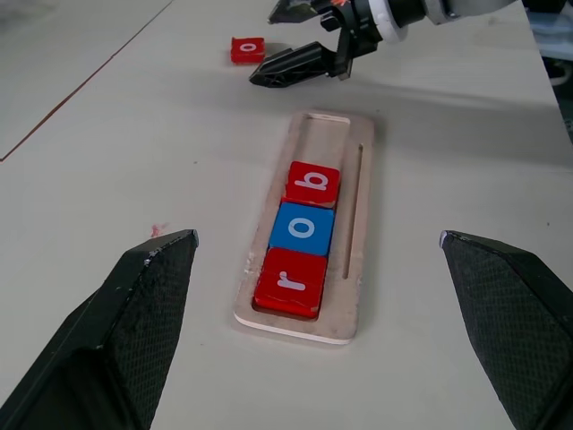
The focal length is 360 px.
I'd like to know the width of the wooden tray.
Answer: about 2.3 inches
